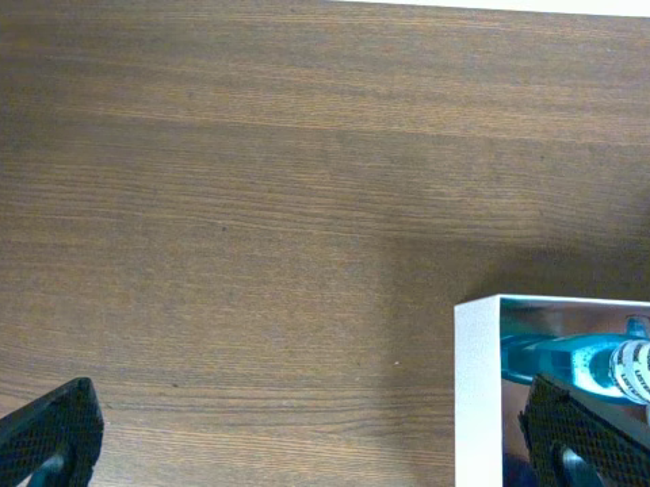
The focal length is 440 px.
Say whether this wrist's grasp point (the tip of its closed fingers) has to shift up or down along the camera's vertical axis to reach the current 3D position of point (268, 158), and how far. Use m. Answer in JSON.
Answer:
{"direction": "up", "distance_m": 0.115}

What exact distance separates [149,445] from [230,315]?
0.407 ft

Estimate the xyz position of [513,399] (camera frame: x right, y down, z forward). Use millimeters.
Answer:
(158, 131, 369)

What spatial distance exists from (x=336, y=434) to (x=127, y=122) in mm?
350

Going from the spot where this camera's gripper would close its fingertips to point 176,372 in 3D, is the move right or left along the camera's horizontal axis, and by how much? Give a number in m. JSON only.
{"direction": "left", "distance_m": 0.124}

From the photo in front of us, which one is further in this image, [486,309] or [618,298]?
[618,298]

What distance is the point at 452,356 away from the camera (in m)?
0.379

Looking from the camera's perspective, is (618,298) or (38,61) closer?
(618,298)

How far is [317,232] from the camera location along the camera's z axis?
15.89 inches

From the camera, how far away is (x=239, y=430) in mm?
362

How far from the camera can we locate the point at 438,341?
1.253 feet

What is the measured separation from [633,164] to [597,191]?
4.8 cm

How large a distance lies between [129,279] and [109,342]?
2.26 inches

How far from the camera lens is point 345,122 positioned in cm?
43.1

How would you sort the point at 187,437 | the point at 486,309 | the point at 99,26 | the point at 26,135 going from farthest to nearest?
the point at 99,26 > the point at 26,135 > the point at 187,437 > the point at 486,309

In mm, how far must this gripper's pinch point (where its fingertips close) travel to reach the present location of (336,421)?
293

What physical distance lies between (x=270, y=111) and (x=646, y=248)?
376 mm

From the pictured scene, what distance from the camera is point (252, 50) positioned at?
1.475ft

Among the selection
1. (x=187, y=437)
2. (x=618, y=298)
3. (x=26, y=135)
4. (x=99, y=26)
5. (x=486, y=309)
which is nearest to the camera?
(x=486, y=309)

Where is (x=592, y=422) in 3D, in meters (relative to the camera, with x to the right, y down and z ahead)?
(0.045, 0.030, 0.074)

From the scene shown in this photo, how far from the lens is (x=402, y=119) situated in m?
0.433

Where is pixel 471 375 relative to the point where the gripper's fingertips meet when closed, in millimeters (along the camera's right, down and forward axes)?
(114, 66, 239)

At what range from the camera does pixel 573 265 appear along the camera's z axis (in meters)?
0.400

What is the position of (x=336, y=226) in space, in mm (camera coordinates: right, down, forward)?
(10, -15, 405)

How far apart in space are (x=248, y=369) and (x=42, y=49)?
0.391m

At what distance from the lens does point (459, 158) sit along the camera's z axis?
0.423 metres
